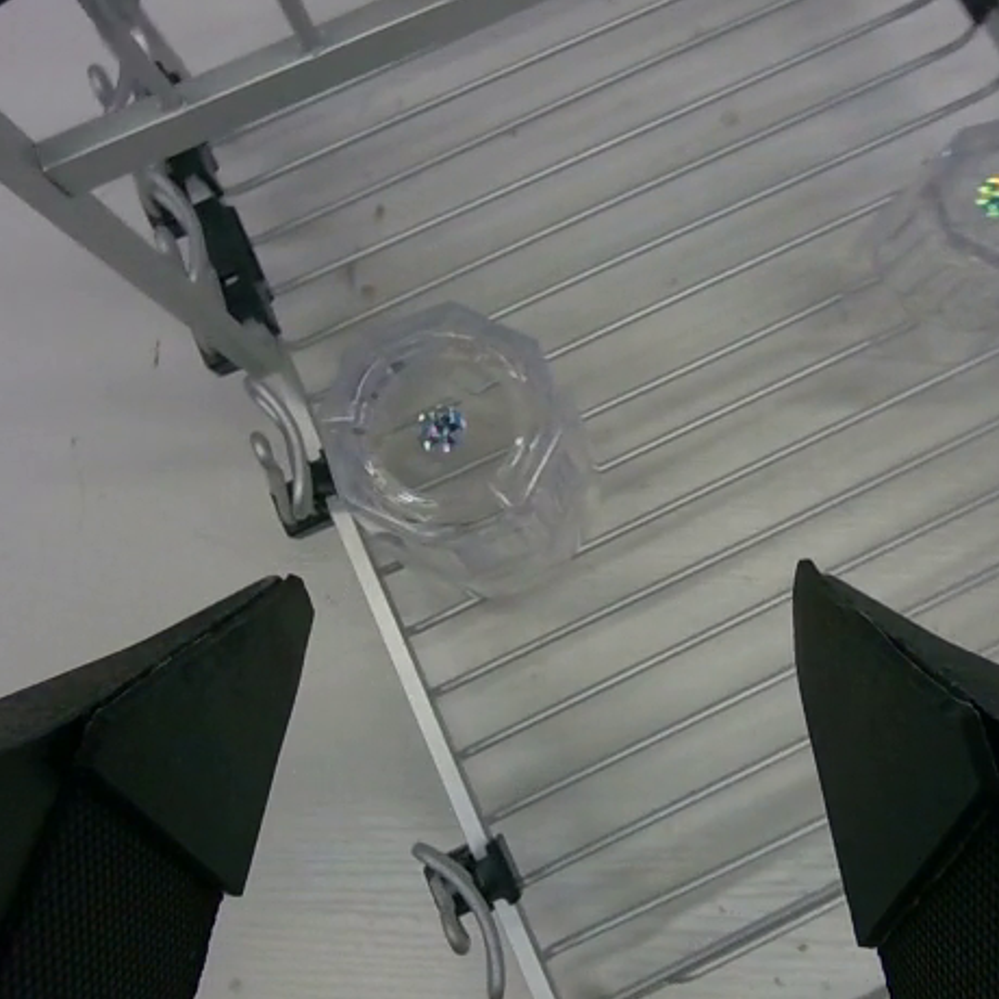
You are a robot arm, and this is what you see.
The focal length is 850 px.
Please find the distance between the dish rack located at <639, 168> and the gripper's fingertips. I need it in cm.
~28.9 cm.
